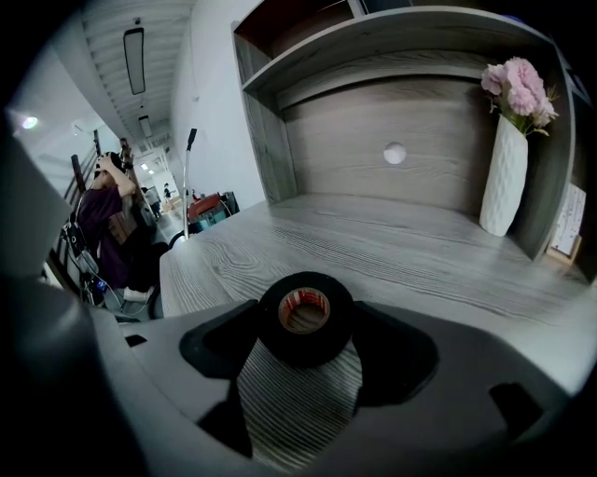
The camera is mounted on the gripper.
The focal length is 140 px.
black tape roll visible = yes
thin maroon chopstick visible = no
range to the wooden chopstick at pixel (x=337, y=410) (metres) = not in frame
point (x=210, y=201) depth (from camera) (metres) = 0.940
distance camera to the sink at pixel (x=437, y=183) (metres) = not in frame
